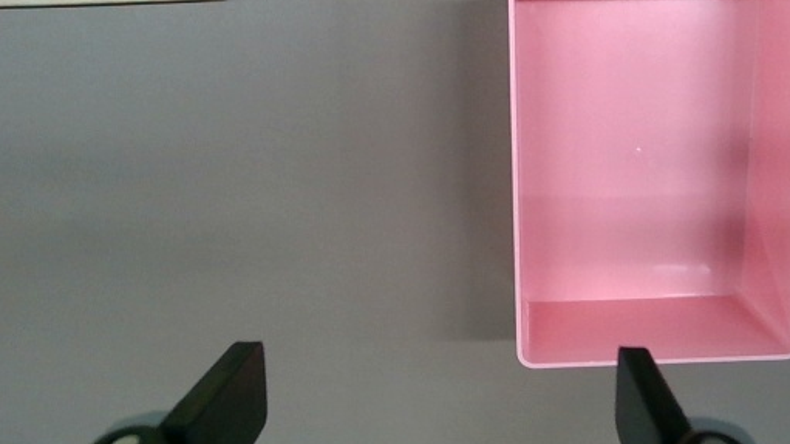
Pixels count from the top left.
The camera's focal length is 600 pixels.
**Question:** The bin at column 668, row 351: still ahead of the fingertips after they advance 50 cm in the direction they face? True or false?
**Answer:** False

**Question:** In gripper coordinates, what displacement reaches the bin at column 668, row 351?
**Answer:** Right: 170 mm, down: 162 mm, forward: 330 mm

